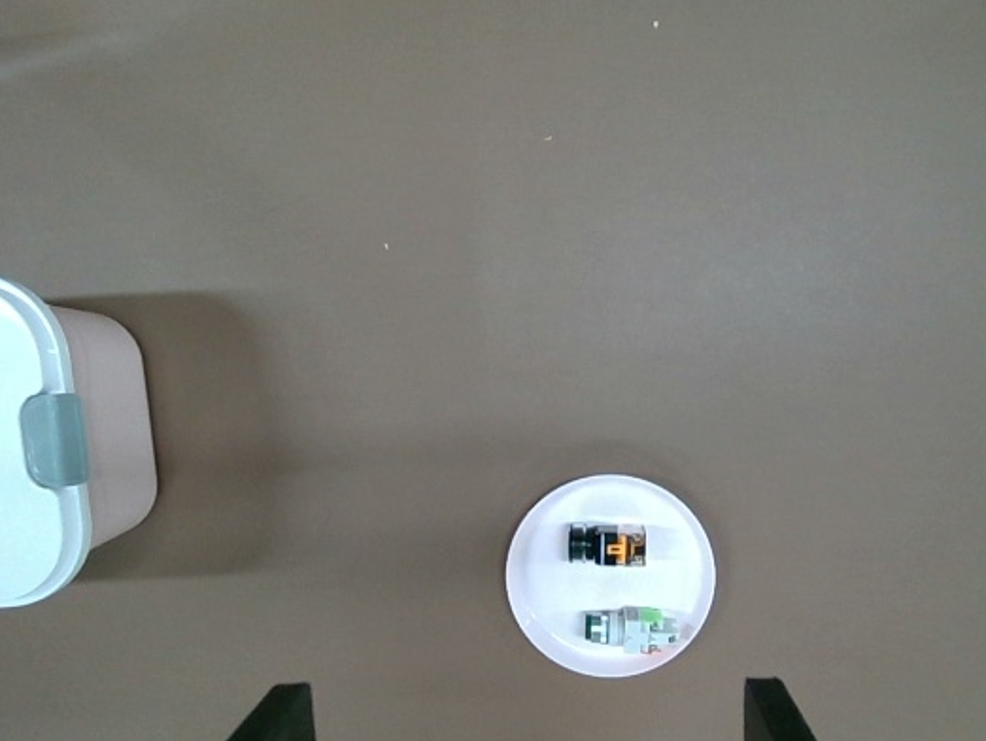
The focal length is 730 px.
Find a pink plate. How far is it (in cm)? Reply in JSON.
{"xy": [544, 607], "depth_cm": 66.0}
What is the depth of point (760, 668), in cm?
66.7
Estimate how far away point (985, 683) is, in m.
0.663
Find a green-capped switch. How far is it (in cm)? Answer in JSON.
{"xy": [635, 632], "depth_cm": 64.7}
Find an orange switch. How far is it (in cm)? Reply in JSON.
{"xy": [612, 545], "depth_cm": 62.8}
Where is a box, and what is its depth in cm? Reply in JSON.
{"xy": [16, 465], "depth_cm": 50.3}
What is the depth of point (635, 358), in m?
0.639
